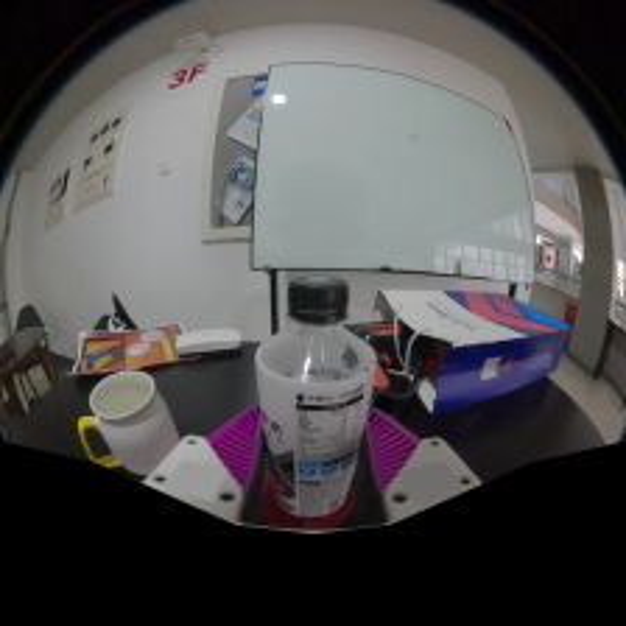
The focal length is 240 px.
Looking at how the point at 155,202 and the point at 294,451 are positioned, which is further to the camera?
the point at 155,202

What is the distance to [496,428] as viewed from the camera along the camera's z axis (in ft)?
0.749

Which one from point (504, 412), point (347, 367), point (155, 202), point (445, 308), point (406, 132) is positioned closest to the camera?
point (347, 367)

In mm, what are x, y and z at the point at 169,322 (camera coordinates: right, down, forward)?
(-837, 62, 1241)

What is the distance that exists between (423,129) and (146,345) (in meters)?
1.081

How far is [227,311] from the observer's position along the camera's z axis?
4.027ft

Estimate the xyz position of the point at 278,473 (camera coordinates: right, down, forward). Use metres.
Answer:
(-0.023, 0.105, 0.132)

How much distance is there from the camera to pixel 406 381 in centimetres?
35.2

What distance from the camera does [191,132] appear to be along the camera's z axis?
911mm

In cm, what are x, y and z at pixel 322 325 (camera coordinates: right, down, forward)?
(0.4, 0.6, 11.2)

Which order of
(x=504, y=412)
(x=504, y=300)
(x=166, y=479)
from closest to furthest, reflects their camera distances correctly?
1. (x=166, y=479)
2. (x=504, y=412)
3. (x=504, y=300)

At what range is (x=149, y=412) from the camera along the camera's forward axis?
0.542 ft

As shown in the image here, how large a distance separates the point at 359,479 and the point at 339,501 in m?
0.054

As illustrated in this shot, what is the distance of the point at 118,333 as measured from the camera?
0.451 meters

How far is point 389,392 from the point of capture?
10.49 inches

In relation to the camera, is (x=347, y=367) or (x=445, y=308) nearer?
(x=347, y=367)

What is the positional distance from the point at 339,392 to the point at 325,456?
4.6 cm

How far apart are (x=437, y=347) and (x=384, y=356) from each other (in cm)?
8.9

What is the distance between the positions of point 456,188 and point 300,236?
593 mm

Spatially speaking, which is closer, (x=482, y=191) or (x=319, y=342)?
(x=319, y=342)

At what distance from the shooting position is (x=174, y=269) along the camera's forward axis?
3.781 ft

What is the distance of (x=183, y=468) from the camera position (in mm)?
74

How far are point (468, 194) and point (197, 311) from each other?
4.543 feet
